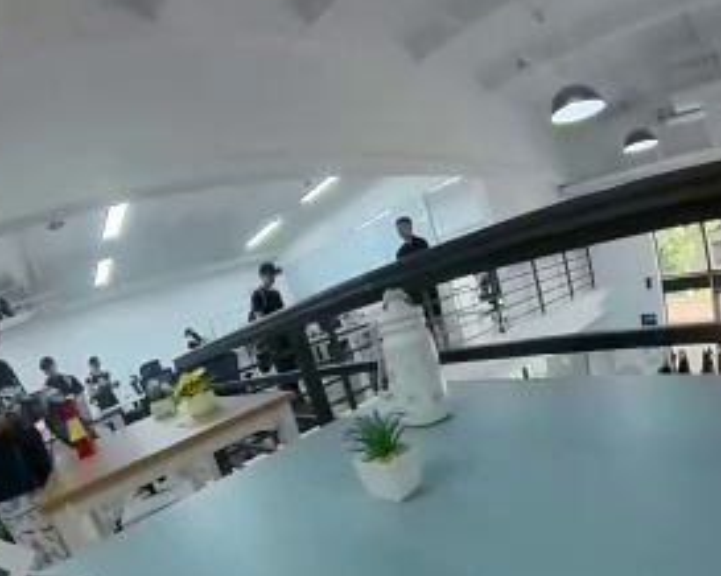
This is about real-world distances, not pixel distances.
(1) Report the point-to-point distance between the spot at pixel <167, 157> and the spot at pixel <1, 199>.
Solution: About 114 cm.
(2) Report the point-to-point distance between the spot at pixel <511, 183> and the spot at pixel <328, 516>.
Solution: About 585 cm.
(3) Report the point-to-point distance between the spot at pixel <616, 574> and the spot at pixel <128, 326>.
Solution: About 704 cm.
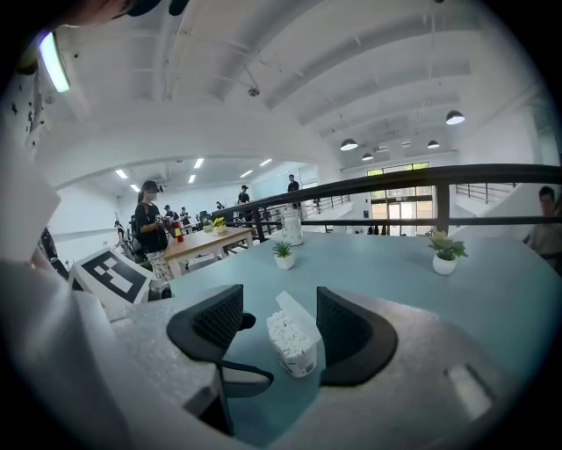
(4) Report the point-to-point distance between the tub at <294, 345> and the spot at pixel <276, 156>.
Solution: About 397 cm.
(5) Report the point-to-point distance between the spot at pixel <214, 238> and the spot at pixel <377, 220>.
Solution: About 122 cm.
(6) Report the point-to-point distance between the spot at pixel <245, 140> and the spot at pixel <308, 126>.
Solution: About 273 cm.
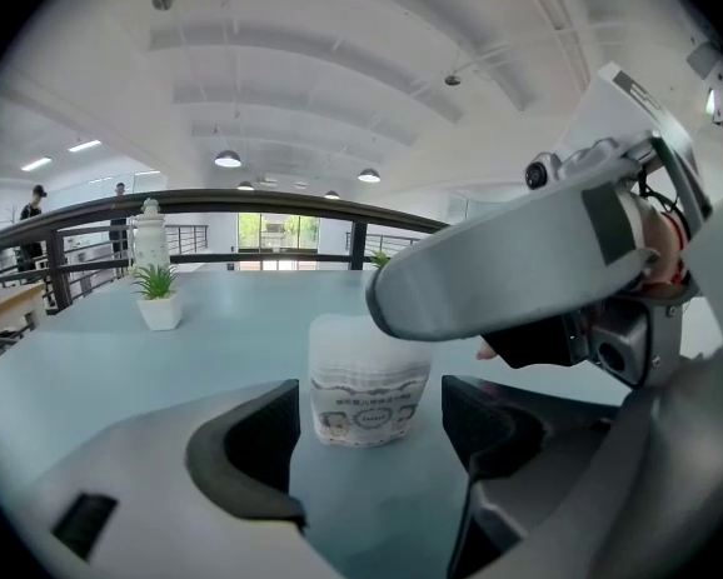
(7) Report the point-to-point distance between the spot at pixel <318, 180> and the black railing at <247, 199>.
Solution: About 626 cm.
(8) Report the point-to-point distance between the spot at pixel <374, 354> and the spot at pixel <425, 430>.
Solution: About 9 cm.
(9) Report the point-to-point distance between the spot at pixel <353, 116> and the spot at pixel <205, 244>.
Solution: About 577 cm.
